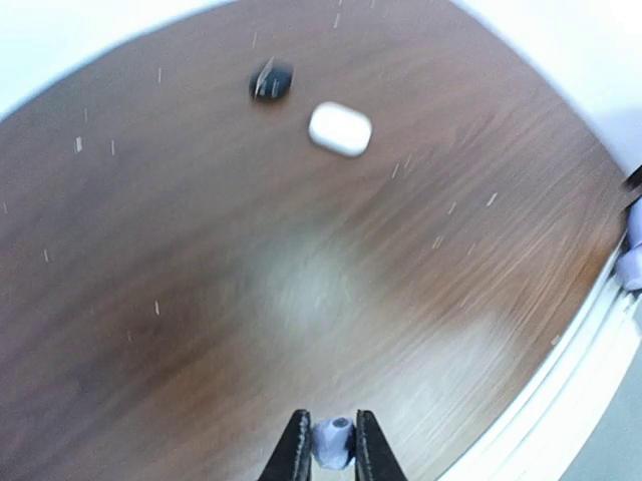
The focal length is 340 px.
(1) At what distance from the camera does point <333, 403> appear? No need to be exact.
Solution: 283mm
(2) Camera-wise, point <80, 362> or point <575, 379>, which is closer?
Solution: point <80, 362>
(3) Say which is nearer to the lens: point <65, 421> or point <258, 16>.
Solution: point <65, 421>
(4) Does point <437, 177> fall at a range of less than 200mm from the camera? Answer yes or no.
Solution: no
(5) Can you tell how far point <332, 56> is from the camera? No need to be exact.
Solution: 445mm
